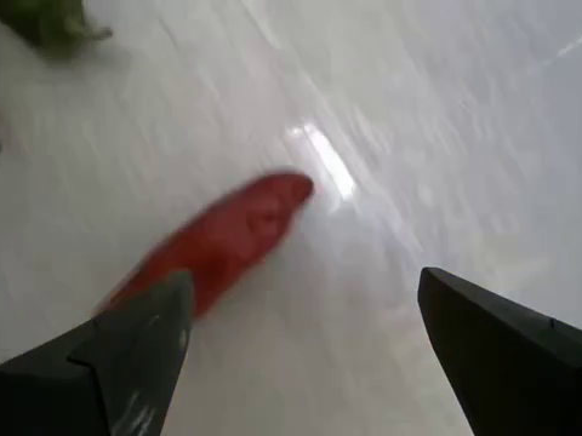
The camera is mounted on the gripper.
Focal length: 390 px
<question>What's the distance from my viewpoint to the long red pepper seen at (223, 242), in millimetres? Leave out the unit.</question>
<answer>182</answer>
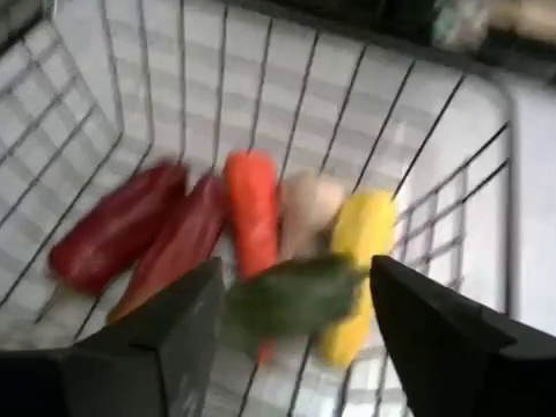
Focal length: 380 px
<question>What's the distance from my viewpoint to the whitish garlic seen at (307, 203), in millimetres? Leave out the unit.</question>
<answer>264</answer>
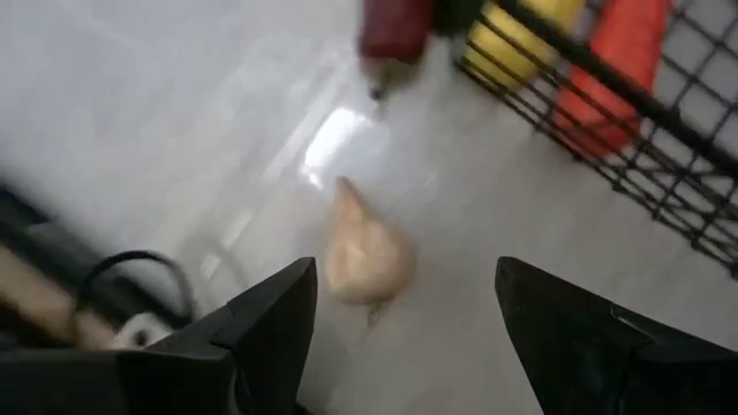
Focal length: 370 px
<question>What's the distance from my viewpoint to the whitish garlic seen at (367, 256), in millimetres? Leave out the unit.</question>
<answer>191</answer>
